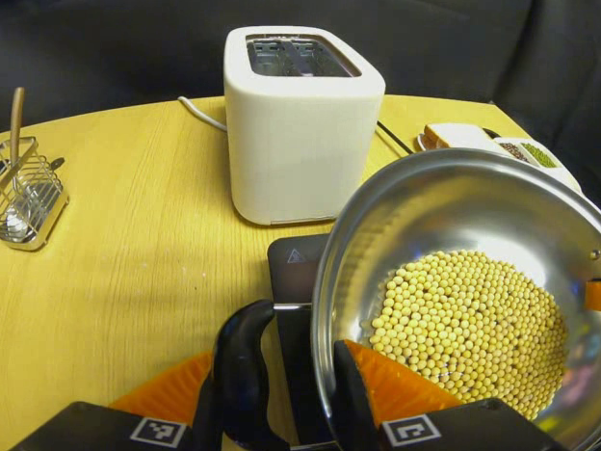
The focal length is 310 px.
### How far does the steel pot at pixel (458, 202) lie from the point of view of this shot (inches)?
around 8.1 in

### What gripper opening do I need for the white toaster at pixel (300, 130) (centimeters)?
around 11.7 cm

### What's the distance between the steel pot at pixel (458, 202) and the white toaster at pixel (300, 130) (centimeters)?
around 13.4 cm

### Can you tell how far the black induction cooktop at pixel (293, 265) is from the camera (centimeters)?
around 21.6 cm

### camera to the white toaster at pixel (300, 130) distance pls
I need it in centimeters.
around 21.6 cm

